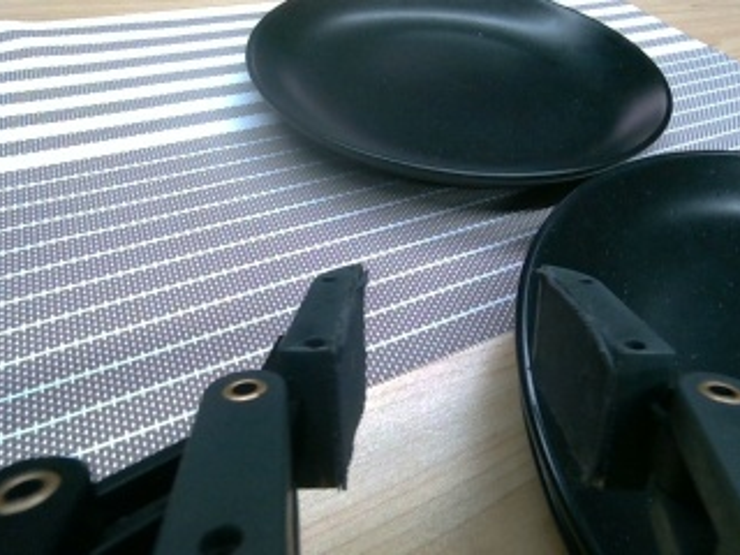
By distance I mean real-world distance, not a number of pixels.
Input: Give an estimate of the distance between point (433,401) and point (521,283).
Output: My estimate is 5.0 centimeters.
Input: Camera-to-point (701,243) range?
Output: About 17.6 centimeters.
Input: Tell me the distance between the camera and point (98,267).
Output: Its depth is about 18.4 centimeters.
